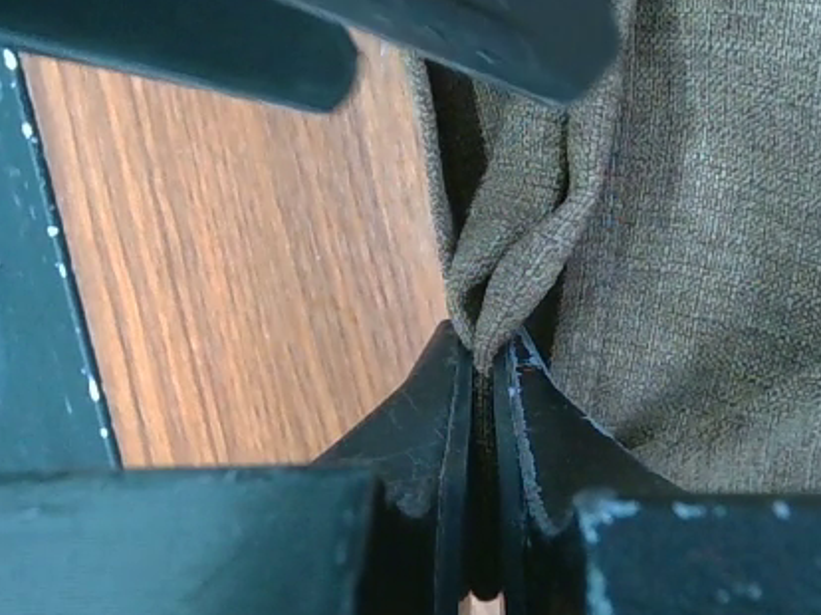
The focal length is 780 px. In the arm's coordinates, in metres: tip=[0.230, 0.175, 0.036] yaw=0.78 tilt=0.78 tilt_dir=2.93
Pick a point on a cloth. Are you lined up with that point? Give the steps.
Cloth: at (800, 221)
Spot straight below the gripper: (533, 305)
Error right in the picture ≈ 0.053 m
Error up in the picture ≈ 0.025 m
Picture right, in the arm's axes = (cos(yaw), sin(yaw)) = (cos(0.78), sin(0.78)) = (0.711, 0.703)
Picture up, in the arm's axes = (-sin(yaw), cos(yaw)) = (-0.703, 0.711)
Move = error right × picture right + error up × picture up = 0.053 × (0.711, 0.703) + 0.025 × (-0.703, 0.711) = (0.020, 0.055) m
New position = tip + move = (0.230, 0.175) + (0.020, 0.055) = (0.250, 0.230) m
Length of the move = √(0.020² + 0.055²) = 0.059 m
Lined up (within 0.02 m)? 0.059 ≥ 0.02, so no
